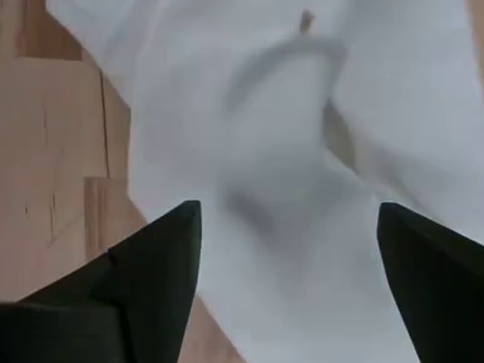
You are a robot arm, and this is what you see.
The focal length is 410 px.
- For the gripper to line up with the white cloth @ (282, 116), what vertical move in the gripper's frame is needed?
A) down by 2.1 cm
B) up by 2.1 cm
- B
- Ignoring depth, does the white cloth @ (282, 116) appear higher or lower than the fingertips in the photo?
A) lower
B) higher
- B
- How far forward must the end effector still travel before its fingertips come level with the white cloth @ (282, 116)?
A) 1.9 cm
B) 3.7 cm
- B
